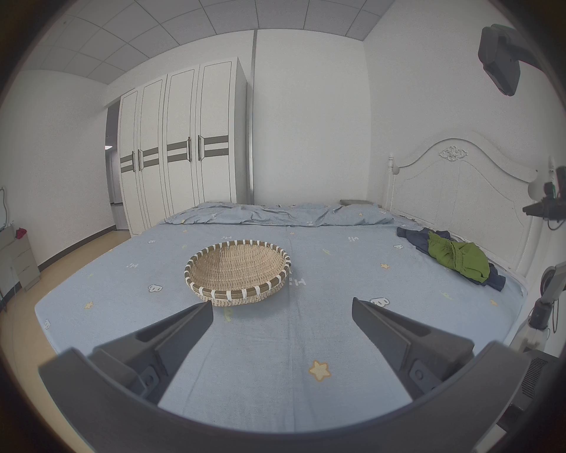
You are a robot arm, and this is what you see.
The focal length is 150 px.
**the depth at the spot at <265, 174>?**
about 185 centimetres

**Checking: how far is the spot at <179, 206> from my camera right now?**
about 141 centimetres

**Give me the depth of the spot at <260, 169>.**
about 183 centimetres

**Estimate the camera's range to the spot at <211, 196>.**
about 140 centimetres

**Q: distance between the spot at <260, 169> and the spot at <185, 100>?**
about 115 centimetres

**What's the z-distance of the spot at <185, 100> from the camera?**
about 106 centimetres

